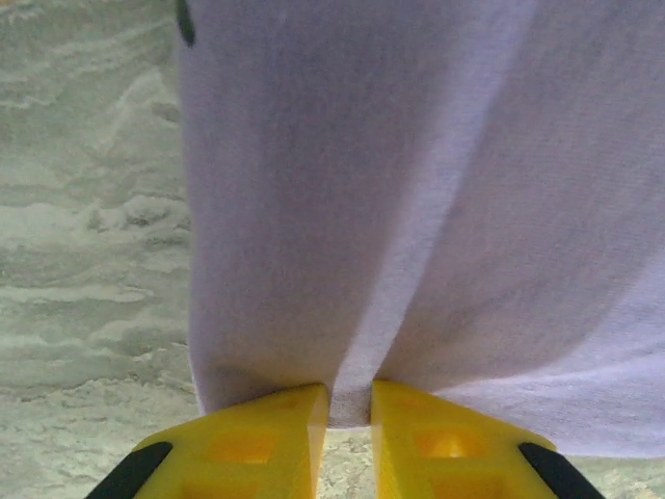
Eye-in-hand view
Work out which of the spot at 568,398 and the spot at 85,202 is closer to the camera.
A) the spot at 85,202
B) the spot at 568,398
A) the spot at 85,202
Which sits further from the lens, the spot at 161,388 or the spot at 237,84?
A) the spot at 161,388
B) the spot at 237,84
A) the spot at 161,388
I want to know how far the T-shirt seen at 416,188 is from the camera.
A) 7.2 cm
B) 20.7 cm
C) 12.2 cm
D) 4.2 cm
A) 7.2 cm
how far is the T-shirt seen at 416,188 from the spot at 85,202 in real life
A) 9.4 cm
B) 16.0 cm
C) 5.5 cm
C) 5.5 cm
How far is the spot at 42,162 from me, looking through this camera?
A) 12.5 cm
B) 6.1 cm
B) 6.1 cm
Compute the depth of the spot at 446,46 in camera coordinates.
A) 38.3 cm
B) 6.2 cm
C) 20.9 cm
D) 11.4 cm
B) 6.2 cm
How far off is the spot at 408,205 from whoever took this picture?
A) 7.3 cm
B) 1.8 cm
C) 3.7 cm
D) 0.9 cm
A) 7.3 cm
